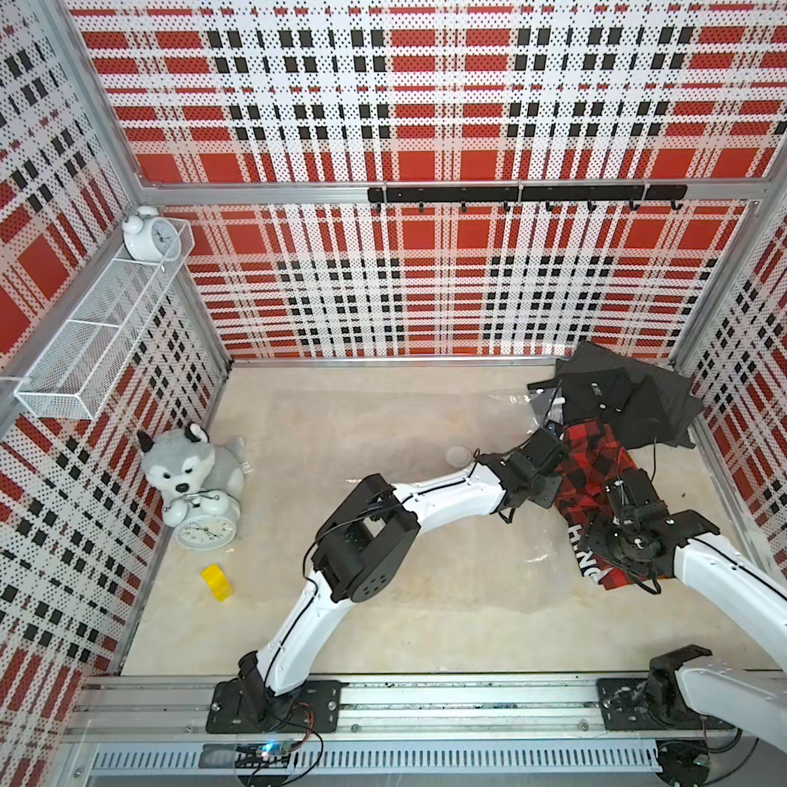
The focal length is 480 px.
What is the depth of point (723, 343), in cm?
110.9
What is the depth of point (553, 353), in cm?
128.0
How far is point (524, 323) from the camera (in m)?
1.235
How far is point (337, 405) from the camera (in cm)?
115.0
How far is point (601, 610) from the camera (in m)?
0.850
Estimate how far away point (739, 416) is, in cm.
104.5
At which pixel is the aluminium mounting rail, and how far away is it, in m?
(539, 709), 0.761 m
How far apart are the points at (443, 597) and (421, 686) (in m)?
0.142
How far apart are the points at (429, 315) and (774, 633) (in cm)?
92.7
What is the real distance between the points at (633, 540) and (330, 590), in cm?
39.8
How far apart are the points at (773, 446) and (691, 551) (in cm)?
54.0
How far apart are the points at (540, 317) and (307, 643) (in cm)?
91.1
